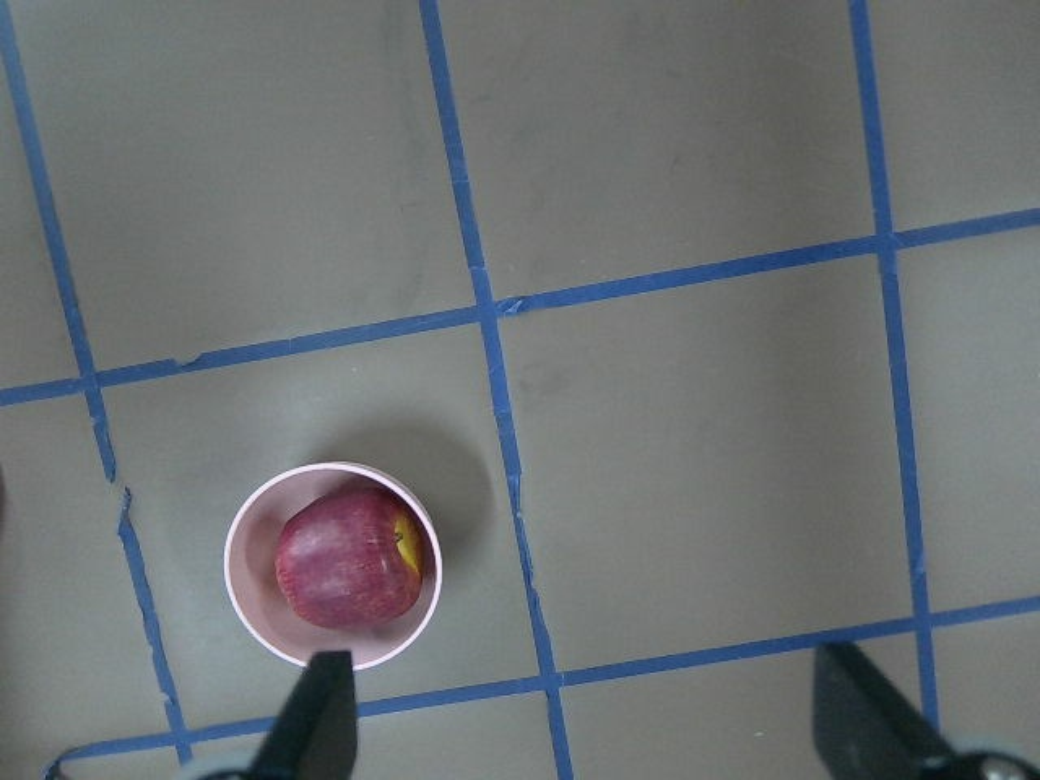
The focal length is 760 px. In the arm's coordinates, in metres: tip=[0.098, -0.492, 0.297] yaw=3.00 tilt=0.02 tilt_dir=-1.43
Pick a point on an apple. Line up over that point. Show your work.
Apple: at (348, 559)
Going straight down, the gripper lands at: (551, 447)
Error right in the image ≈ -0.108 m
Error up in the image ≈ -0.048 m
Image right, in the arm's axes = (cos(yaw), sin(yaw)) = (cos(3.00), sin(3.00)) = (-0.990, 0.141)
Image up, in the arm's axes = (-sin(yaw), cos(yaw)) = (-0.141, -0.990)
Move = error right × image right + error up × image up = -0.108 × (-0.990, 0.141) + (-0.048) × (-0.141, -0.990) = (0.114, 0.032) m
New position = tip + move = (0.098, -0.492) + (0.114, 0.032) = (0.212, -0.460) m
Distance to move = √(0.114² + 0.032²) = 0.118 m
Already lined up (within 0.02 m)? 0.118 ≥ 0.02, so no
